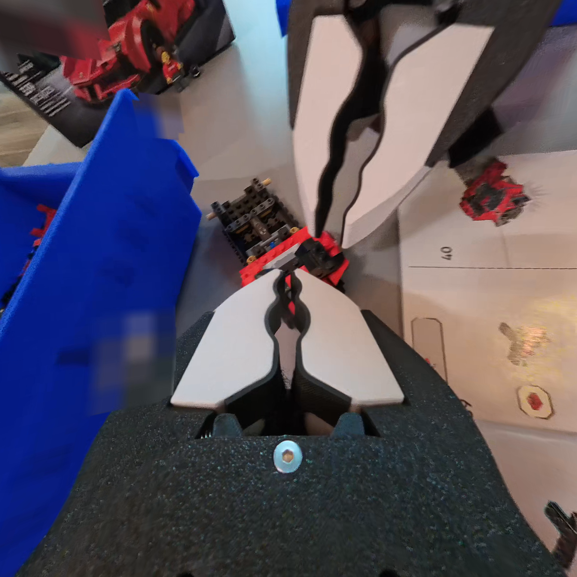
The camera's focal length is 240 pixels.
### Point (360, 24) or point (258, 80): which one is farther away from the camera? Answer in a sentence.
Point (258, 80) lies farther out.

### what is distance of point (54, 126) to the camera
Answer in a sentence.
The camera is 29.7 centimetres from point (54, 126).

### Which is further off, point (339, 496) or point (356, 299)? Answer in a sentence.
That's point (356, 299).

